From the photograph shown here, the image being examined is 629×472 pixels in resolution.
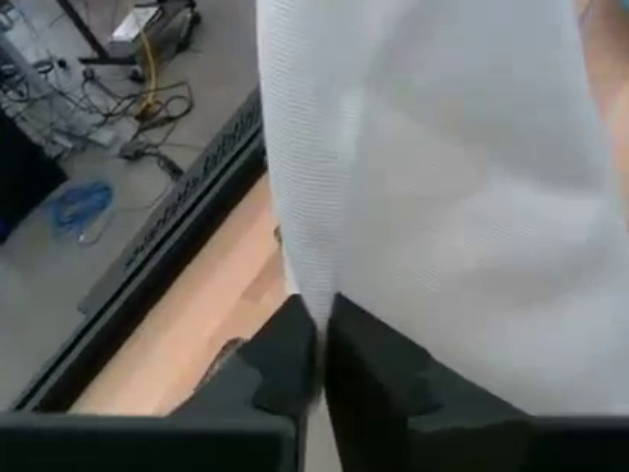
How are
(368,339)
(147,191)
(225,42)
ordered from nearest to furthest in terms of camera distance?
(368,339) → (147,191) → (225,42)

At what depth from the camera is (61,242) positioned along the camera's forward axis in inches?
74.16

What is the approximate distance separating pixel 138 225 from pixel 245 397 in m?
1.795

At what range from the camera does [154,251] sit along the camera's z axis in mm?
311

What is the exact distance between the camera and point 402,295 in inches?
4.43

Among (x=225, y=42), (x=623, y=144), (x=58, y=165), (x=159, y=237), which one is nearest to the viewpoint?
(x=623, y=144)

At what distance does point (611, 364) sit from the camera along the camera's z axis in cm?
13.4

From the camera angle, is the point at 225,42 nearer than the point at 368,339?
No

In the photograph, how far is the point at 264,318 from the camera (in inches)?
10.41

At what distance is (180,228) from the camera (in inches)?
12.40

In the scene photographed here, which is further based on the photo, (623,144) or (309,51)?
(623,144)

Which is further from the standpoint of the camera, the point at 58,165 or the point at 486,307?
the point at 58,165

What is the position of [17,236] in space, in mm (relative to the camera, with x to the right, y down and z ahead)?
(-1296, 0, 2048)

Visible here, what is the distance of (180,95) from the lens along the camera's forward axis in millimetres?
2260

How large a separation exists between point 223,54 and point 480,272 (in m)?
2.448

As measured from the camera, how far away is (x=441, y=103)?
11.4cm

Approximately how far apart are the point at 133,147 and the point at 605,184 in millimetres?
2185

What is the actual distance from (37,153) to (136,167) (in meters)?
0.491

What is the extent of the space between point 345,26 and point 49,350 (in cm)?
170.8

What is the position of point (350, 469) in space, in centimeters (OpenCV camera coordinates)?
(0.6, 3.8, 8.2)

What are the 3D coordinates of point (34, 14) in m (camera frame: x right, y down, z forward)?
(-2.094, -1.658, 3.490)

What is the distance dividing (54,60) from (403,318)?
3567mm

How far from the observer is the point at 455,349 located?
0.117m
